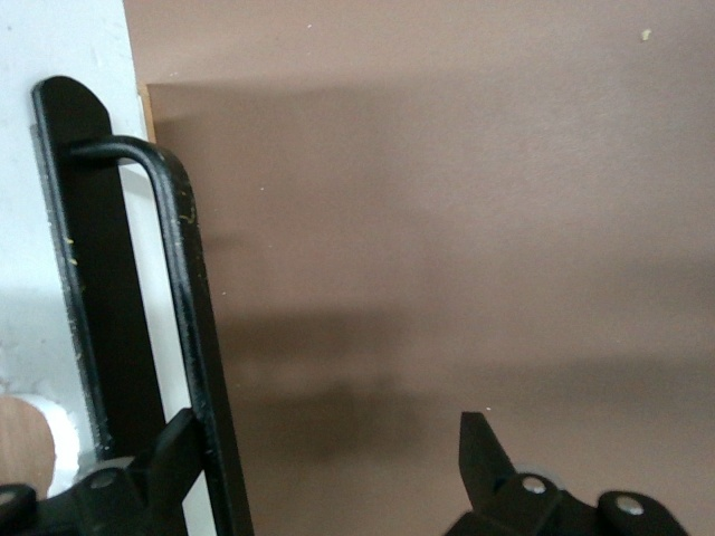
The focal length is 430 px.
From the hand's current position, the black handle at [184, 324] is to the left.
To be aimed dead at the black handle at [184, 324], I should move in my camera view up.
